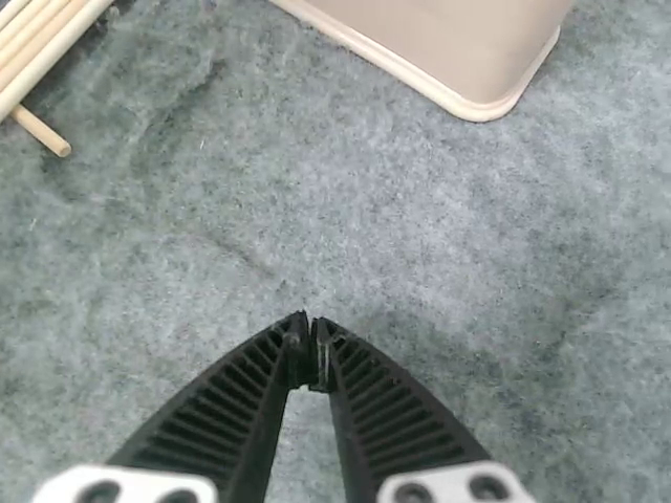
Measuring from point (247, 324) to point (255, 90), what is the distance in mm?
91

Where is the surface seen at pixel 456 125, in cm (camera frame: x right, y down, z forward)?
(4.3, -5.0, 18.7)

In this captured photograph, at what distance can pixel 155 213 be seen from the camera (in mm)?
165

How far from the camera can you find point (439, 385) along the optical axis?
155mm

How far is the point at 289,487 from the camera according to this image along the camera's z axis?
0.14 m

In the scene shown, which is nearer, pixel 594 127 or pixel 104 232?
pixel 104 232

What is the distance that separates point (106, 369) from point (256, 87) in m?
0.11

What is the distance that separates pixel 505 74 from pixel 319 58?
0.238 ft

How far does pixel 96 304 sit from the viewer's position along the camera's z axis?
0.504ft

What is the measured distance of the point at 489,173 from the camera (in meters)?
0.18

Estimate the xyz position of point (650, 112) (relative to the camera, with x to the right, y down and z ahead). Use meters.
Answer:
(0.125, -0.057, 0.195)

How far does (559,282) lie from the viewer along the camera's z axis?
17.0cm

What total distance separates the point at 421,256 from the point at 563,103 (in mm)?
90

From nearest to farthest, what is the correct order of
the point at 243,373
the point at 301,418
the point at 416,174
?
the point at 243,373 → the point at 301,418 → the point at 416,174

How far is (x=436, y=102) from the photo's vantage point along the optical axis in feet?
0.62

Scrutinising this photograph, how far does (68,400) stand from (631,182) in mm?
212

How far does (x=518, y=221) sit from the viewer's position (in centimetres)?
17.7

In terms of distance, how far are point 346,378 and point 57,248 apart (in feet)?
0.37

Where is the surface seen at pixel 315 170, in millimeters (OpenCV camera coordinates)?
(-12, -30, 176)

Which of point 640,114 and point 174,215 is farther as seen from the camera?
point 640,114

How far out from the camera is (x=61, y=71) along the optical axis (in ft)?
0.59

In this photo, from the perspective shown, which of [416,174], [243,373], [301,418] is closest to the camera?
[243,373]

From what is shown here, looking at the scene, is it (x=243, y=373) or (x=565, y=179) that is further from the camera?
(x=565, y=179)
